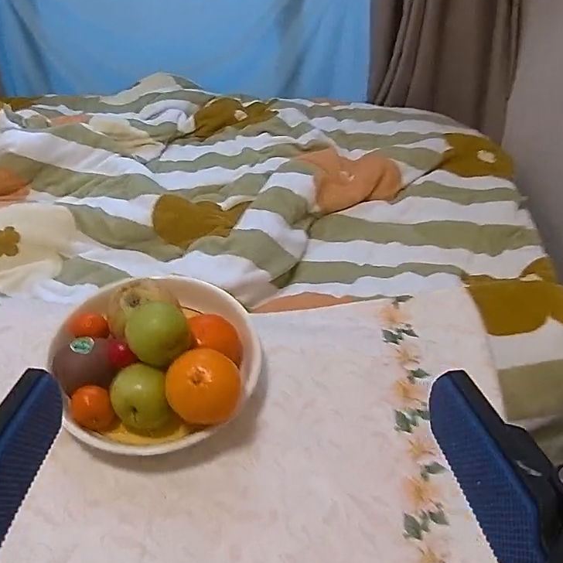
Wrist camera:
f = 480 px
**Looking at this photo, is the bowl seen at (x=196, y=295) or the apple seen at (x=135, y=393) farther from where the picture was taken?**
the bowl

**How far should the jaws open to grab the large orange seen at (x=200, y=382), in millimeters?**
59 millimeters

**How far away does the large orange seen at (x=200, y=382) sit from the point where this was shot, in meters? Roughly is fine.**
0.34 meters

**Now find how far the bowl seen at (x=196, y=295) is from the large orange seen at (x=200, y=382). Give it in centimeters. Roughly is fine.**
14 centimeters

